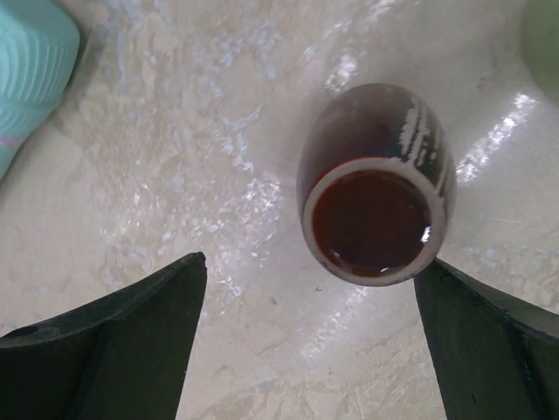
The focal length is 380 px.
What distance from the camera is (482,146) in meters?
0.171

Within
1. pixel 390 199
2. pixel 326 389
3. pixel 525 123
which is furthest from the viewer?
pixel 326 389

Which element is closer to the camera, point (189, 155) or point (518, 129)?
point (518, 129)

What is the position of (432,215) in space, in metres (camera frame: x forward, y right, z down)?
(0.101, 0.042, 0.002)

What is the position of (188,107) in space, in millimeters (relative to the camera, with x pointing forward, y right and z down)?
(201, -47, -53)

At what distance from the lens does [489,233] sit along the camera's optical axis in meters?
0.185

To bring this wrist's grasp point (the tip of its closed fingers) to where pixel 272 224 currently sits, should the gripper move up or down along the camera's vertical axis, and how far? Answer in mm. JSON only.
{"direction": "up", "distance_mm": 20}

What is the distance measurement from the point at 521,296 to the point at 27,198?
0.979ft

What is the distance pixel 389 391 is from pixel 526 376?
194 millimetres

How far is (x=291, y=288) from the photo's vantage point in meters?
0.227

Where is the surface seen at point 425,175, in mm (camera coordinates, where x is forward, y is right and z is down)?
(99, 39, -9)

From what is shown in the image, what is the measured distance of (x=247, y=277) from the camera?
0.232 metres

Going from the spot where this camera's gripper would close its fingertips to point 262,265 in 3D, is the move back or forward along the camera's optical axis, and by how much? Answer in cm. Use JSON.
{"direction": "forward", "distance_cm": 7.8}

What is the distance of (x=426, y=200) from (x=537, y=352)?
4.6 cm

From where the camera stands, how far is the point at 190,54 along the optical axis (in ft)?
0.623

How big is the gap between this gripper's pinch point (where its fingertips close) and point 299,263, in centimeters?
7.2

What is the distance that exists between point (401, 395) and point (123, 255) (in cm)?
20.0

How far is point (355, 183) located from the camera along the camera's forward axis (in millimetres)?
104

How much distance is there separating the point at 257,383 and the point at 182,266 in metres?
0.172

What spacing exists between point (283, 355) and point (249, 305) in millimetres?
43

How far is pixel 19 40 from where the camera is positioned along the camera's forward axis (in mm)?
166

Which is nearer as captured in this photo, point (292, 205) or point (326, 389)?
point (292, 205)

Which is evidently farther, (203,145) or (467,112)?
(203,145)

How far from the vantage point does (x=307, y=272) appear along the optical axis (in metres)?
0.220

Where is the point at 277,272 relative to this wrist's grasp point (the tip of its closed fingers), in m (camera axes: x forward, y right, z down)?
(0.078, -0.012, 0.009)

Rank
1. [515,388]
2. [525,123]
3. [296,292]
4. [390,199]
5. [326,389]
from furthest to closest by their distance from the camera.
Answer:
[326,389]
[296,292]
[525,123]
[390,199]
[515,388]

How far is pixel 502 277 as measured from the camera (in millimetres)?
192
